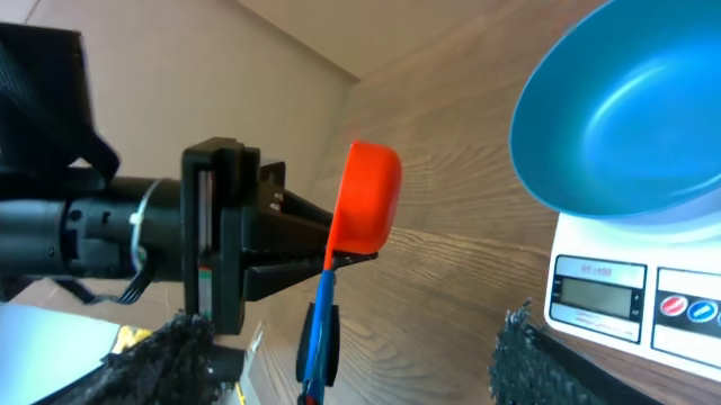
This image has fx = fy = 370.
What's the physical length of the orange scoop seen at (368, 190)?
[1] 10.3cm [2] 5.2cm
=> 2
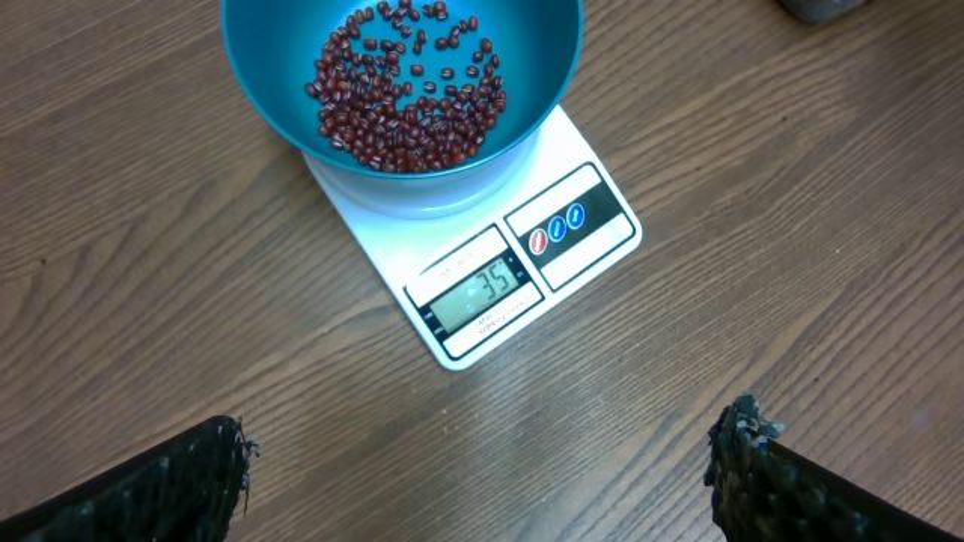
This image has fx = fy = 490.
What's the physical length of the display seen at (490, 285)?
[1] 7.4cm [2] 5.1cm [3] 3.5cm [4] 10.8cm
=> 2
